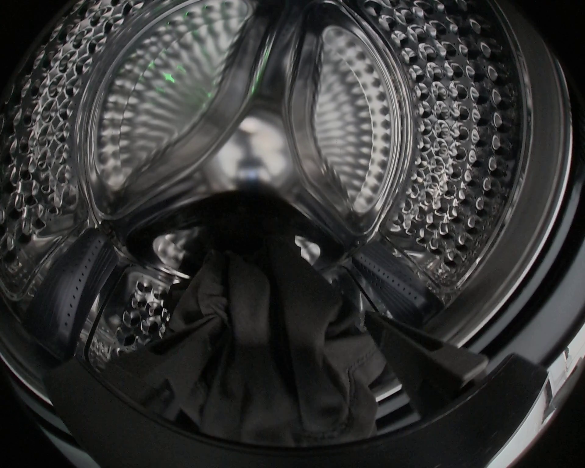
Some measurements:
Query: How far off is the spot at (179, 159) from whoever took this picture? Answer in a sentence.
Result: The depth is 13.9 centimetres.
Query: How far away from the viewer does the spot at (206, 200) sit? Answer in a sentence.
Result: The camera is 17.2 centimetres from the spot at (206, 200).
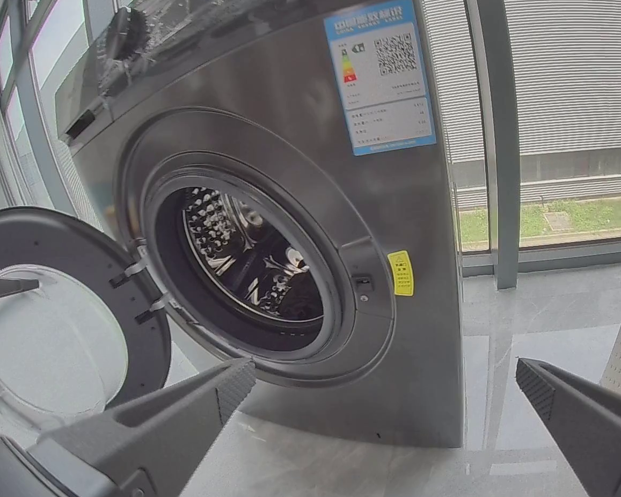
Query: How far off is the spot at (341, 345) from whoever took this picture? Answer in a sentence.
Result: The depth is 37.3 centimetres.
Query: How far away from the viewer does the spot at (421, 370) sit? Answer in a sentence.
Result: The camera is 33.5 centimetres from the spot at (421, 370).
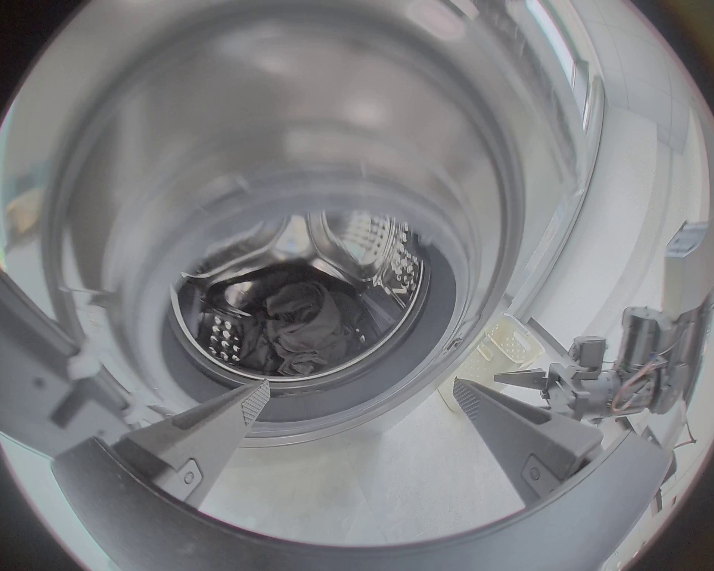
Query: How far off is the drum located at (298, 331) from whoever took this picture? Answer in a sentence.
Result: The depth is 33.9 centimetres.
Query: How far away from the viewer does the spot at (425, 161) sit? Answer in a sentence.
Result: The camera is 8.5 centimetres from the spot at (425, 161).
